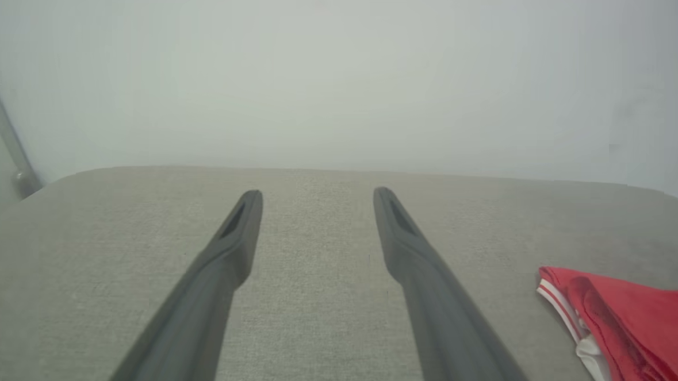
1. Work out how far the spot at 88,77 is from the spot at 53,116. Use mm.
approx. 139 mm
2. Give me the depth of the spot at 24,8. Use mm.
approx. 453 mm
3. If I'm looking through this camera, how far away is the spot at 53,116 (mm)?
approx. 566 mm
